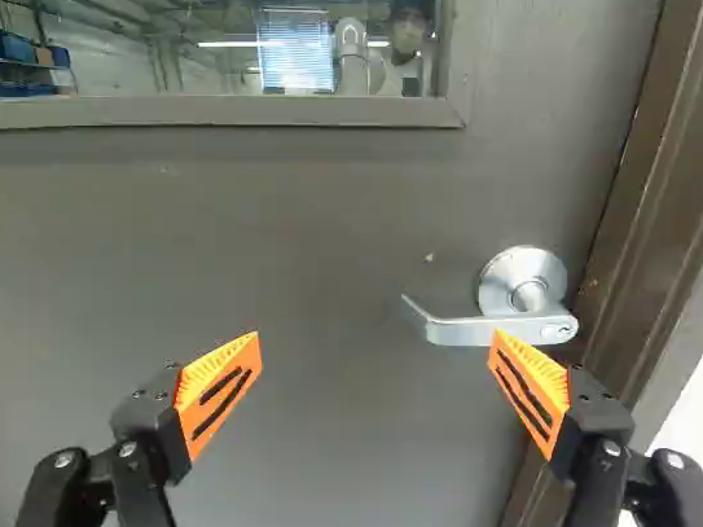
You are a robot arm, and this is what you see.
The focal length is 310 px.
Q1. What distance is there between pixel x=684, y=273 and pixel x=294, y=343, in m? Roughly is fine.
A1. 0.33 metres.

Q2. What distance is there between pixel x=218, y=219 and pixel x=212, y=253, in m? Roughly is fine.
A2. 0.03 metres.

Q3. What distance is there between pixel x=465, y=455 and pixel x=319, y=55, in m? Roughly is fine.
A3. 0.46 metres.

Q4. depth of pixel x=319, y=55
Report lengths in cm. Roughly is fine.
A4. 23 centimetres.

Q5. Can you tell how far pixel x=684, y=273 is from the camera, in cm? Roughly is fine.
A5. 20 centimetres.

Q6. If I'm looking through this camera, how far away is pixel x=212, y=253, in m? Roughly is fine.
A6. 0.28 metres.

